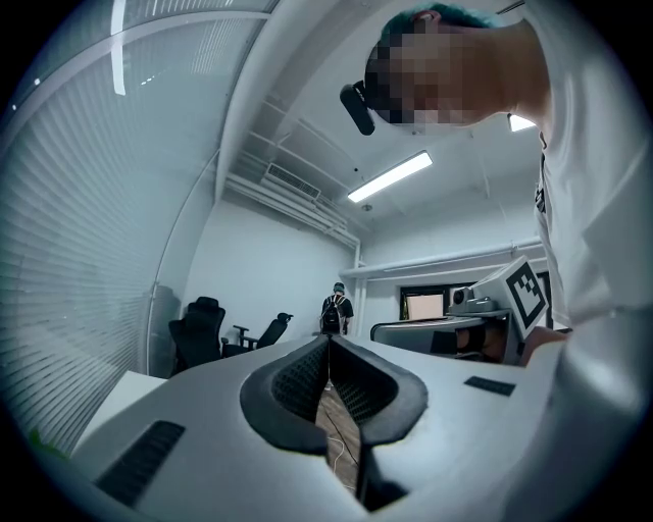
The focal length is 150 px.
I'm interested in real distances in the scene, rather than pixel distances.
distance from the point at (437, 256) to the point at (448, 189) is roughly 1.34 m
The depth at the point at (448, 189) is 2.15 m.
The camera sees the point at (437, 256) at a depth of 1.95 m.
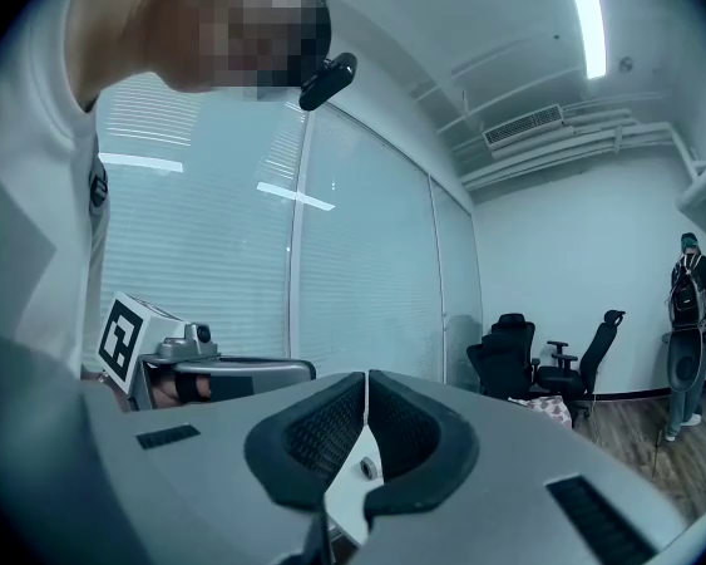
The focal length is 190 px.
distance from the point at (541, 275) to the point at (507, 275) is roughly 0.42 m
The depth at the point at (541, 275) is 1.60 m.
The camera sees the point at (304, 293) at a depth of 0.69 m.
